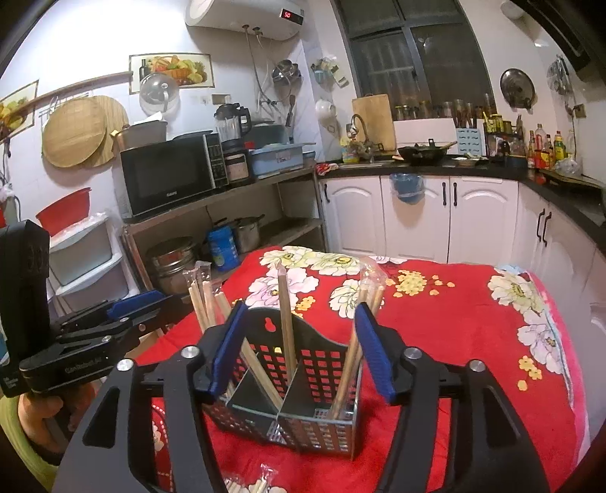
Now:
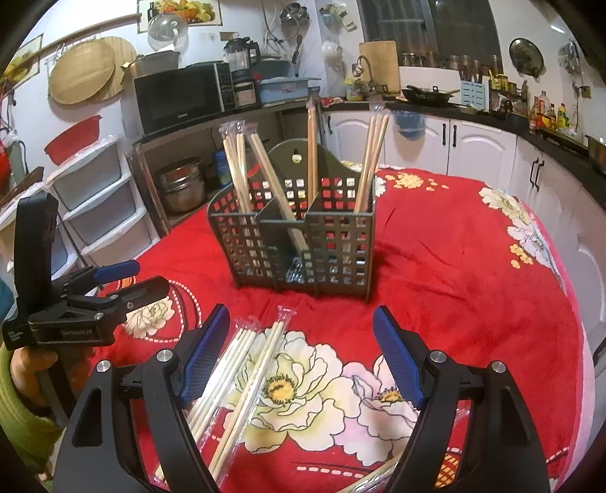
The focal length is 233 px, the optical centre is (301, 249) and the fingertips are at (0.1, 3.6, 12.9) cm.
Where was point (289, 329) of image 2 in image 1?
[272, 485]
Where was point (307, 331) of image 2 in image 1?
[290, 488]
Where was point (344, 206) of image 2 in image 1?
[329, 375]
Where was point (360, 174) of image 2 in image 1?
[346, 349]
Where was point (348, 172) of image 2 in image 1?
[330, 346]
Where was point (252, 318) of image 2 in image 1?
[235, 475]
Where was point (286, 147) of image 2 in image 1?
[258, 314]
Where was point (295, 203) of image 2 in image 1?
[275, 365]
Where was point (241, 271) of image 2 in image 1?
[223, 422]
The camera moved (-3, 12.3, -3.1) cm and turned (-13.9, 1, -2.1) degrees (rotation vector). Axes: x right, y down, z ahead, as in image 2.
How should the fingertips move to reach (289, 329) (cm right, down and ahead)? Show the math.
Match in image 1: (272, 485)
Lens distortion: too large to triangulate
Estimated depth ~ 23.2 cm
Right of the camera ~ -1.2 cm
Down from the camera ~ 8.3 cm
Offset = (right, down, depth) - fingertips = (-1.2, 8.3, 23.2) - (0.1, 3.6, 12.9) = (-1.3, 4.7, 10.3) cm
Would the fingertips close on that exact spot? no
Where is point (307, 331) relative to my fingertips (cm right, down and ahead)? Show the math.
Match in image 1: (290, 488)
Lens distortion: too large to triangulate
Estimated depth ~ 22.8 cm
Right of the camera ~ 0.7 cm
Down from the camera ~ 8.3 cm
Offset = (right, down, depth) - fingertips = (0.7, 8.3, 22.8) - (0.1, 3.6, 12.9) = (0.6, 4.7, 9.9) cm
Would the fingertips close on that exact spot? no
